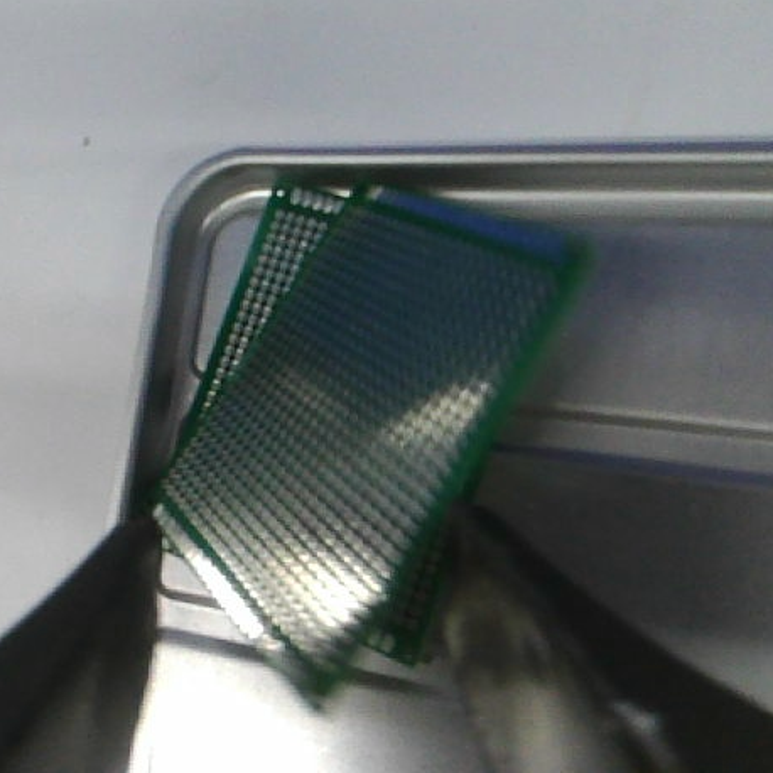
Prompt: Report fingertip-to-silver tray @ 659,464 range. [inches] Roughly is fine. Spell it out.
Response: Three inches.

